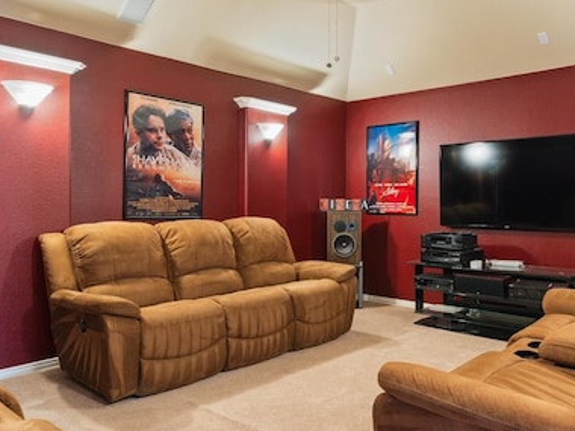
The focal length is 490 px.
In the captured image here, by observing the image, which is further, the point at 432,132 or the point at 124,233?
the point at 432,132

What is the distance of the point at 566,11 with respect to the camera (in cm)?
400

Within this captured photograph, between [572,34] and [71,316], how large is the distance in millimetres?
4715

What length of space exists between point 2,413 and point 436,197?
468cm

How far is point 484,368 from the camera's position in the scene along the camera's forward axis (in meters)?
2.11

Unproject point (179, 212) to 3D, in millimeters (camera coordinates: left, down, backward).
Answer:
(1005, -31, -4935)

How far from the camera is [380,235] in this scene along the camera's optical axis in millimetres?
6211

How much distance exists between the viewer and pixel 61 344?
3.75 m

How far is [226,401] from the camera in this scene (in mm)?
3189

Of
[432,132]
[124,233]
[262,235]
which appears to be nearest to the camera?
[124,233]

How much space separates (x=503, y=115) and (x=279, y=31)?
8.29ft

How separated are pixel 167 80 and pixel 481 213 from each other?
3.44 meters

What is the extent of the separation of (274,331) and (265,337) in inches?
3.8

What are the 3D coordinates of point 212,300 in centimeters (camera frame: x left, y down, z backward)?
(53, 63, -378)

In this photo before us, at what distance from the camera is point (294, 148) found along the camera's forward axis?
5.97m

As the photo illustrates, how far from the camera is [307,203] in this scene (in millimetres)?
6155

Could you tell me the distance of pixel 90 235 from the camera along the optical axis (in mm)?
3934

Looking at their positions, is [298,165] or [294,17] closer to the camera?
[294,17]

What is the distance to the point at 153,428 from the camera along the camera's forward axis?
2858mm

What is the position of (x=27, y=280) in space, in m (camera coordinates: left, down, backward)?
(1.89, 0.48, -4.01)

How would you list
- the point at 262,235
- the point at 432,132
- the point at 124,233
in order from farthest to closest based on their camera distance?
the point at 432,132 > the point at 262,235 > the point at 124,233

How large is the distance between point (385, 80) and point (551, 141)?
2177 mm

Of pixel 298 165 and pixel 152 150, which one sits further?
pixel 298 165
